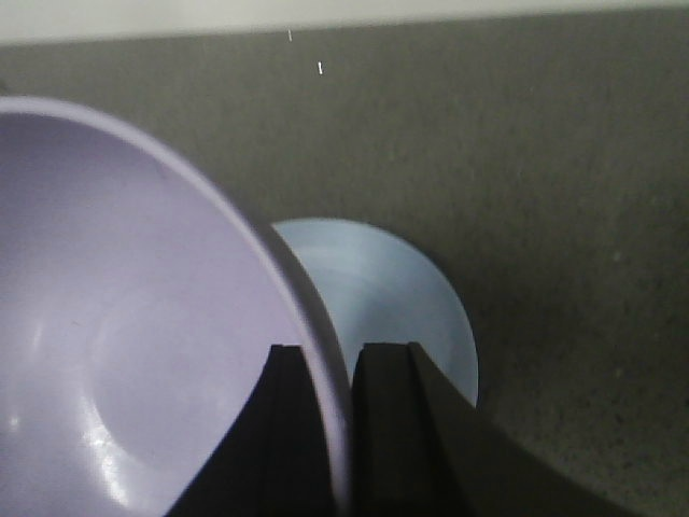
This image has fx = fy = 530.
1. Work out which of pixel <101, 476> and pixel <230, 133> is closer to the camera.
Pixel <101, 476> is closer.
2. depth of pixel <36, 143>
It's about 11.7 cm away.
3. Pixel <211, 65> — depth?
Depth: 62.2 cm.
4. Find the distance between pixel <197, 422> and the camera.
14.8 cm, roughly.
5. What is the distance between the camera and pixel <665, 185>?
Its depth is about 35.6 cm.
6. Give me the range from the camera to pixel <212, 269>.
That's 13.7 cm.
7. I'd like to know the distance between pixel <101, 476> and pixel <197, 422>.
About 3.3 cm apart.
